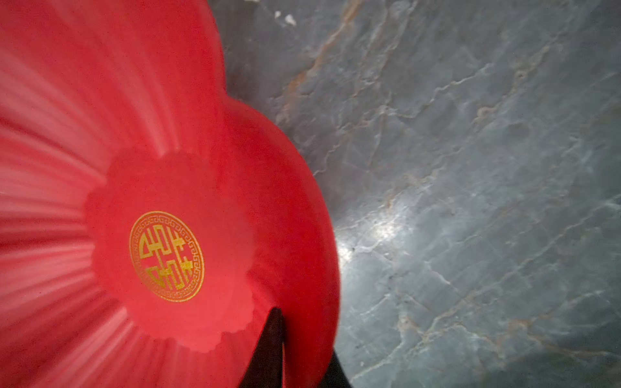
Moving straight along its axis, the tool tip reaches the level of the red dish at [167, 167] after 7 centimetres.
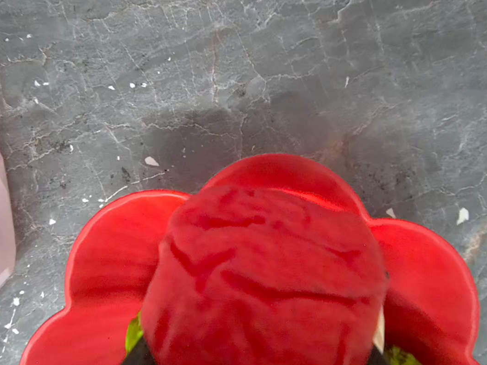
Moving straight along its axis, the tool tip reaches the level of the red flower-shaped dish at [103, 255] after 7 centimetres.
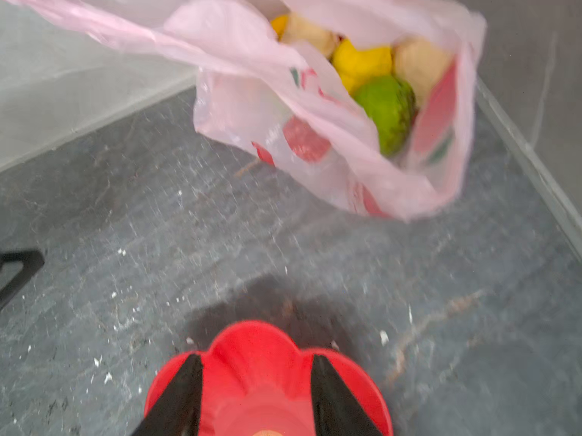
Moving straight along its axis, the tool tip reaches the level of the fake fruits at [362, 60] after 24 centimetres.
